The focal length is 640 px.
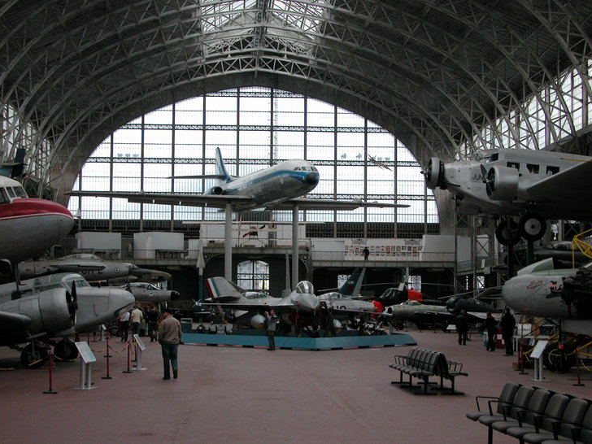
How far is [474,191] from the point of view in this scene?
25.7 meters

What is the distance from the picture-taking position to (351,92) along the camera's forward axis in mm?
59666

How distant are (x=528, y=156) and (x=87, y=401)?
19041 mm

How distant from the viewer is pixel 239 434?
361 inches

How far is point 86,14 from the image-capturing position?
41.8 metres

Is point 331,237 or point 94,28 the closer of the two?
point 94,28

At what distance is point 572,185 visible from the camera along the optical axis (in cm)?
2211

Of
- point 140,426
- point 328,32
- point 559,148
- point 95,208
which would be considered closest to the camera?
point 140,426

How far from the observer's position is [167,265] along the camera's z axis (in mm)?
59076

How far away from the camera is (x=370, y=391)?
13679mm

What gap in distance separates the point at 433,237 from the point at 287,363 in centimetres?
4413

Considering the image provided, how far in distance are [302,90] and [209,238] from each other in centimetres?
1831

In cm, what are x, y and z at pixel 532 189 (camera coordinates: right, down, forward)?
(873, -122, 2365)

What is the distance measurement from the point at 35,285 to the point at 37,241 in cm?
230

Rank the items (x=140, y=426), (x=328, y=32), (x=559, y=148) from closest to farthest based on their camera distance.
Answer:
(x=140, y=426) → (x=559, y=148) → (x=328, y=32)

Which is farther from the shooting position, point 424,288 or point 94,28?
point 424,288

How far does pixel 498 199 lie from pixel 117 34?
31.9 m

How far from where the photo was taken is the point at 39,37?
37.4 meters

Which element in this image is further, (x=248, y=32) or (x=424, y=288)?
(x=424, y=288)

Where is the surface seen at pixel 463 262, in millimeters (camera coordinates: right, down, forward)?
(15408, 3713, 58911)

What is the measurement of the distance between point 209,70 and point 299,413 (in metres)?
55.7

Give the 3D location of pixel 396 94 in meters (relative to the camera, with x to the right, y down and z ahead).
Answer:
(9.56, -12.12, 60.71)

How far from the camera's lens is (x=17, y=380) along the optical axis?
15.5 meters
